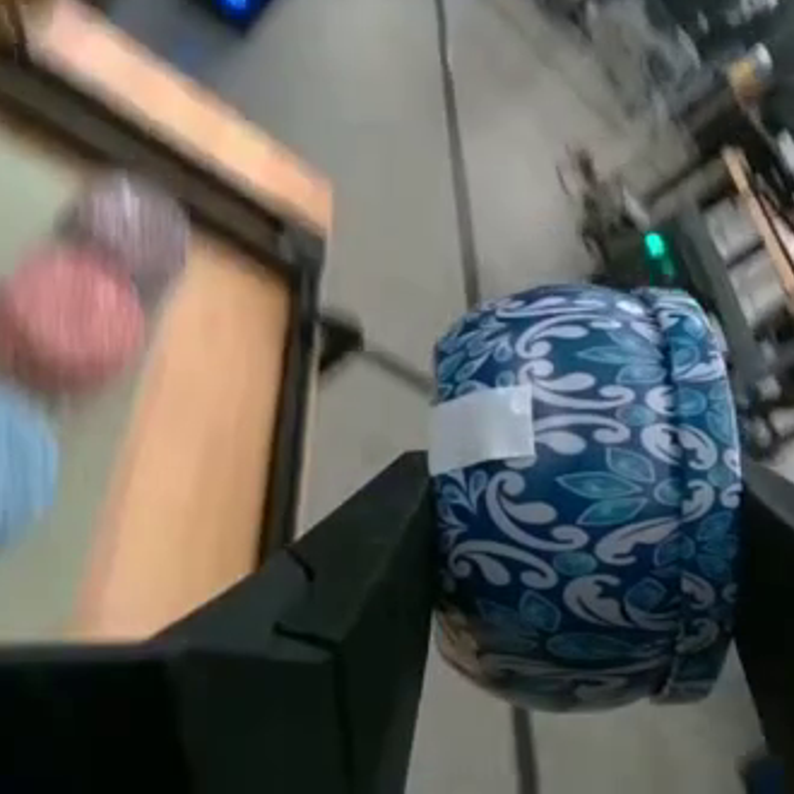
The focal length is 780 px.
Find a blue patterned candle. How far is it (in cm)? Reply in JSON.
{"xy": [583, 494], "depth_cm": 9.0}
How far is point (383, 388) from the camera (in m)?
2.18
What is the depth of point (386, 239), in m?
2.60
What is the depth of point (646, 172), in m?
5.25
